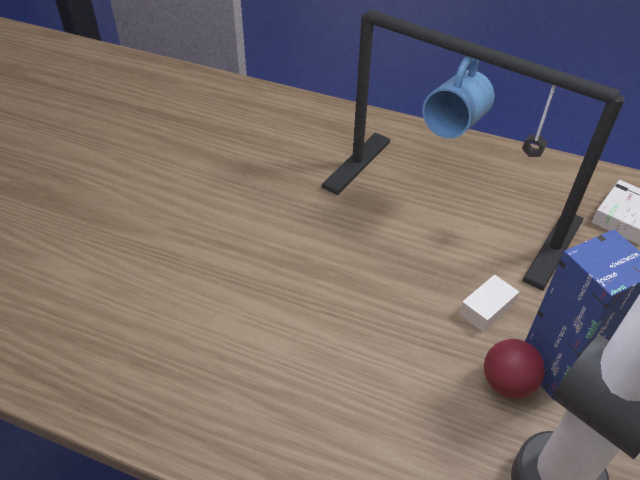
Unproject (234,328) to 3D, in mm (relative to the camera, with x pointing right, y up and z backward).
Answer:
(-108, -111, -797)

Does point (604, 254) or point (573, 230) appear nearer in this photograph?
point (604, 254)

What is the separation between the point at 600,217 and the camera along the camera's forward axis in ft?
3.025

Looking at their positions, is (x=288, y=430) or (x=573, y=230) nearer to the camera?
(x=288, y=430)

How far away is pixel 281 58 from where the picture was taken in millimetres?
2906

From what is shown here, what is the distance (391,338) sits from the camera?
0.790m

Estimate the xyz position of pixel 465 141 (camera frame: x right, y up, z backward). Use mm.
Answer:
(245, 166, -1068)

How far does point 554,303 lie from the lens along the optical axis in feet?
2.207

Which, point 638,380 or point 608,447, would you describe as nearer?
point 638,380

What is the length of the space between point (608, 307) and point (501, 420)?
0.189m

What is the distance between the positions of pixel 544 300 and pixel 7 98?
974mm

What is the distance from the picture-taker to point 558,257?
87.2 centimetres

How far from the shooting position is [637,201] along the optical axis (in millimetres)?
931

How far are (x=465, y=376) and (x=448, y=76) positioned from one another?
2287 mm

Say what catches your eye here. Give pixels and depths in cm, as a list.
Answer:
- block (488,303): 79.7 cm
- ball (514,368): 69.3 cm

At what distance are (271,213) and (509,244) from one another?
348 mm

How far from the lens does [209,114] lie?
3.644ft

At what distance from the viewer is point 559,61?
9.592 ft
